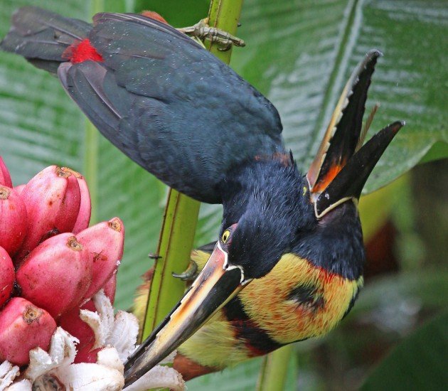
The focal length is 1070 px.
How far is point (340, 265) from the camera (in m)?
0.72
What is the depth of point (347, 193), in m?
0.69
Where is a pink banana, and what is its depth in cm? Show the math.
Pixel: (50, 205)
Endpoints: (19, 260), (64, 168)
Size in pixels = sqrt((64 - 19)**2 + (260 - 168)**2) = 102 px
Real size ~ 5.5 cm
Distance from the camera = focal length * real size / size in pixels = 1070 * 5.5 / 102 = 57.7 cm
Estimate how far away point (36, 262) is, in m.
0.55
